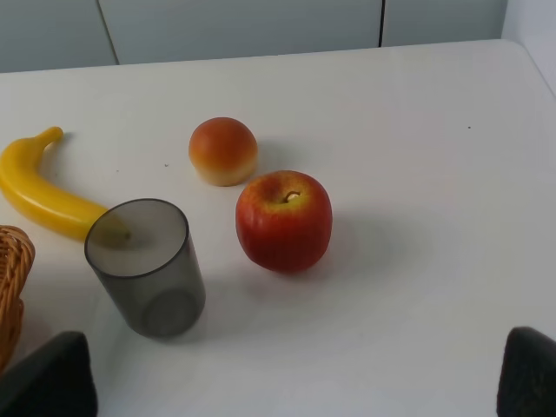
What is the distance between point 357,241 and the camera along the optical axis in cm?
45.7

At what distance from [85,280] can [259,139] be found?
0.741ft

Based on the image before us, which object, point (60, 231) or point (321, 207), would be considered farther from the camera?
point (60, 231)

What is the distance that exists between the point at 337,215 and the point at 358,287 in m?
0.080

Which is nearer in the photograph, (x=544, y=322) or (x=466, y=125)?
(x=544, y=322)

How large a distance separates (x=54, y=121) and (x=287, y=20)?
1.116 feet

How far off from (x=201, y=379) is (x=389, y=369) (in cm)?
13.6

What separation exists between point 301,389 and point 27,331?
0.734ft

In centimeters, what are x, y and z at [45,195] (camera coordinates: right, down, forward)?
(-20.8, -1.5, 47.6)

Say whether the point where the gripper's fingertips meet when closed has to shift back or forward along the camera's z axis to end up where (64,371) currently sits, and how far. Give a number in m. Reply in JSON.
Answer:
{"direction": "back", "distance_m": 0.020}

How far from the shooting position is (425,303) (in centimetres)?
41.2

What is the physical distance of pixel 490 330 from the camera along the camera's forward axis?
1.290ft

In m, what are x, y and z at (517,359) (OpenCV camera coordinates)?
(0.052, 0.032, 0.114)

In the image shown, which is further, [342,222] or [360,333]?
[342,222]

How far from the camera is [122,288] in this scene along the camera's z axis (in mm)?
341

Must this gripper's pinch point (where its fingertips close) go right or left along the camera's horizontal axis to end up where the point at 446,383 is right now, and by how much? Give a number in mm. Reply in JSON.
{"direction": "right", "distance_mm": 114}

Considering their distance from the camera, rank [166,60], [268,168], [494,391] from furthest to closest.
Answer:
1. [166,60]
2. [268,168]
3. [494,391]

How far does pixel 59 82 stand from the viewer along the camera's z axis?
65.5 cm

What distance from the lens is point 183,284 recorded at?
36.4 centimetres

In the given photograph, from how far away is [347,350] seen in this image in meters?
0.391

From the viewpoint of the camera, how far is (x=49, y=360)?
0.319 ft

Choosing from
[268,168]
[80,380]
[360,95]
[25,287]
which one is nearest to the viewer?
[80,380]

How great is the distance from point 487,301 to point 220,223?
0.235m

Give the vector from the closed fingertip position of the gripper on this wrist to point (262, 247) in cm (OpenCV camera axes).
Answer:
(-1.5, -0.4, 28.2)

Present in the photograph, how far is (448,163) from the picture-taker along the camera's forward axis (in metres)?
0.513

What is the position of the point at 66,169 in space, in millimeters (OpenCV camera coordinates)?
(-217, -44, 546)

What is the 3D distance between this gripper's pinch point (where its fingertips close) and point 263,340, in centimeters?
28.9
